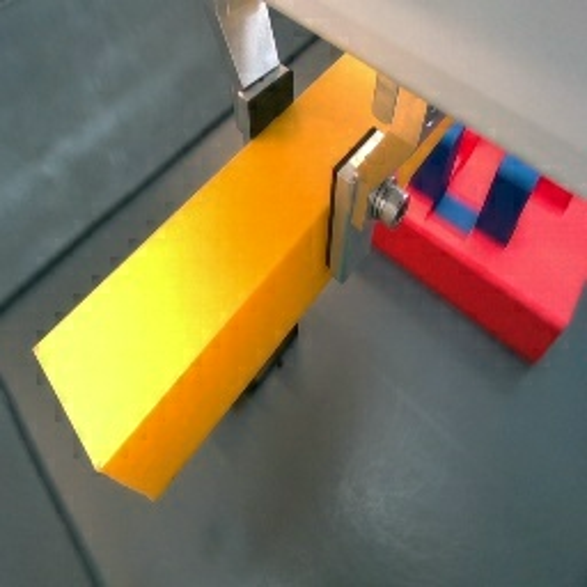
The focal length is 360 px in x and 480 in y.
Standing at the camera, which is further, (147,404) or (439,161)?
(439,161)

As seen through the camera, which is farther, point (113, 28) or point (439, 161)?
point (113, 28)

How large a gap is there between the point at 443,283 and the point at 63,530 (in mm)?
379

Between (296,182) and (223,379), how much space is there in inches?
2.28

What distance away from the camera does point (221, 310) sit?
0.11 metres

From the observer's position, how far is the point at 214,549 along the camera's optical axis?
0.28 meters

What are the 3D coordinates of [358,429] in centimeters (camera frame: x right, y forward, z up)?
(6.4, 32.0, -9.2)

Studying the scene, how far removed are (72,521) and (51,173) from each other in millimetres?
296

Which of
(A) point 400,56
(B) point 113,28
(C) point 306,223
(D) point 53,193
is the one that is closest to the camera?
(A) point 400,56

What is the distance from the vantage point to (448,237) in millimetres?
338

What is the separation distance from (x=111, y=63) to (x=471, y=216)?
17.76 inches

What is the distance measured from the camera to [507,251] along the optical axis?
1.074 ft

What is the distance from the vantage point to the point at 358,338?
36.0 cm

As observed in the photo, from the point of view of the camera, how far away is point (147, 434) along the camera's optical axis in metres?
0.10

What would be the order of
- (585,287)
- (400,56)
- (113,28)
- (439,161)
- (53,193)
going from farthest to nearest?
(113,28)
(53,193)
(585,287)
(439,161)
(400,56)

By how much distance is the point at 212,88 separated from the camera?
518 mm

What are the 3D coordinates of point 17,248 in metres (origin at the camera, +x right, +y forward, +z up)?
(-0.308, 0.404, 0.038)

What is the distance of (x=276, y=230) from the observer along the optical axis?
0.393 feet

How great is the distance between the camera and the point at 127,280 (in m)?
0.11

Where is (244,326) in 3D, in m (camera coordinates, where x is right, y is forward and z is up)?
(-0.014, 0.116, -0.008)

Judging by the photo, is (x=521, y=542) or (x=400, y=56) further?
(x=521, y=542)

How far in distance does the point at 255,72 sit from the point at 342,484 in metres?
0.25

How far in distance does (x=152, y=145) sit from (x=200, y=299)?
0.42 metres
